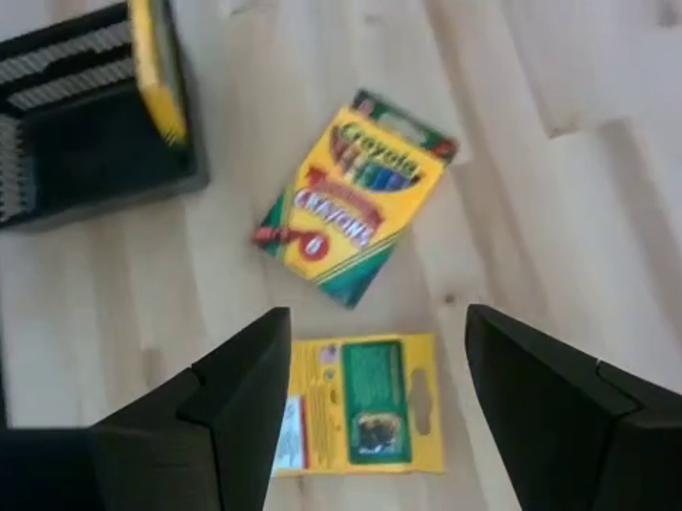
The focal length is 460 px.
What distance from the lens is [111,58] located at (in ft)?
0.950

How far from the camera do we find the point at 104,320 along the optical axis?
0.954ft

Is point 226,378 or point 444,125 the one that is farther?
point 444,125

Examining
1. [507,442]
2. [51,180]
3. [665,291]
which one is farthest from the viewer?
[51,180]

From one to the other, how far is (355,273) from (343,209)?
37 millimetres

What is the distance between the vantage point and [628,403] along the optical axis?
63 mm

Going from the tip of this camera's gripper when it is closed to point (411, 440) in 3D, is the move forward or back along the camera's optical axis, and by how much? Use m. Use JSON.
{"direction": "forward", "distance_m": 0.130}

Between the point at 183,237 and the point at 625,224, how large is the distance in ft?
0.834

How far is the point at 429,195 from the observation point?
262 mm

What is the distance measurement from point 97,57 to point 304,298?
7.78 inches

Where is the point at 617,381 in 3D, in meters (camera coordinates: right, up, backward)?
(0.042, -0.019, -0.070)

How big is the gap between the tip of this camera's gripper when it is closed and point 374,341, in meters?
0.144

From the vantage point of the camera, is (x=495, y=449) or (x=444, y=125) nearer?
(x=495, y=449)

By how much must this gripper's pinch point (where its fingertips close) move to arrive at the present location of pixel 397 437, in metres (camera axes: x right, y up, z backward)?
(0.018, -0.076, -0.132)

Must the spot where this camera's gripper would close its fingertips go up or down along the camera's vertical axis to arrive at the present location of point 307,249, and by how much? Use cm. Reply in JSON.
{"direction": "up", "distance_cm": 2.2}

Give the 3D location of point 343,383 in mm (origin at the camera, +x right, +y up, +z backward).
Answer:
(1, -69, -250)

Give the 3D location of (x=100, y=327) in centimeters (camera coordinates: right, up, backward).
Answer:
(-15.1, -4.5, -29.0)

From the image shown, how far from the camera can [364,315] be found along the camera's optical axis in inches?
10.37

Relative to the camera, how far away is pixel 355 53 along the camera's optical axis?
11.33 inches

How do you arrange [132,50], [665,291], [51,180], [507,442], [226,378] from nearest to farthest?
[226,378] < [507,442] < [665,291] < [132,50] < [51,180]

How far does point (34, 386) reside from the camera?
29.2 cm

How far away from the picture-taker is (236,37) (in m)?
0.304

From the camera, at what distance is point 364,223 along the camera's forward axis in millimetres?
260

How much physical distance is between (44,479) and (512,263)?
0.247 m

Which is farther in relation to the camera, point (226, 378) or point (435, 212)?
point (435, 212)

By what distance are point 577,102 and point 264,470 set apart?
261mm

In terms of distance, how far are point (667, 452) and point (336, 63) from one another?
27.9cm
